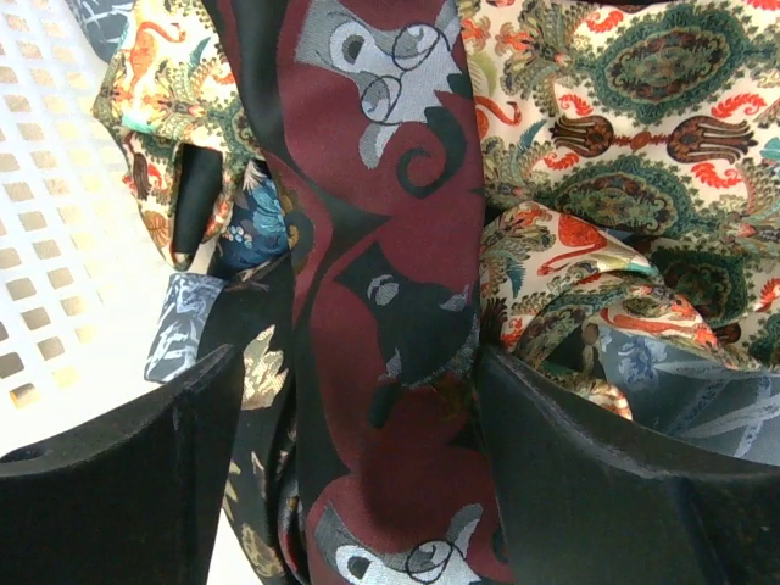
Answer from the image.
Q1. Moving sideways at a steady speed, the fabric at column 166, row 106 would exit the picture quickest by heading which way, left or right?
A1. left

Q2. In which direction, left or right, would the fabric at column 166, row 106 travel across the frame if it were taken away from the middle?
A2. left

